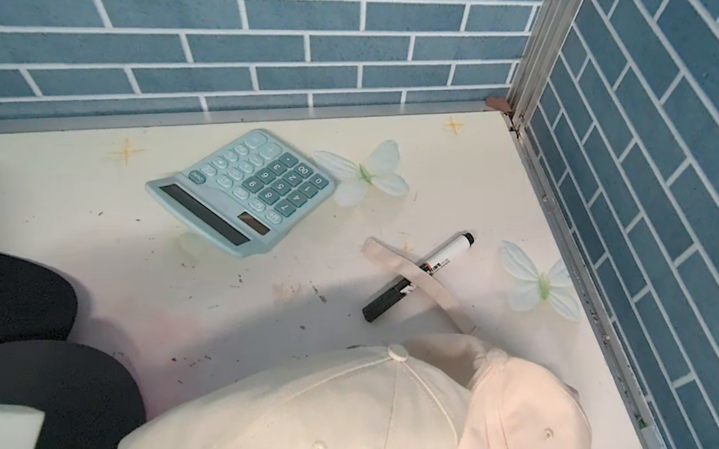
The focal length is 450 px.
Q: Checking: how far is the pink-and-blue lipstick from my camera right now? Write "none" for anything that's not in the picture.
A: none
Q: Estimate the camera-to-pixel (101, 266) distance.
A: 19.1 in.
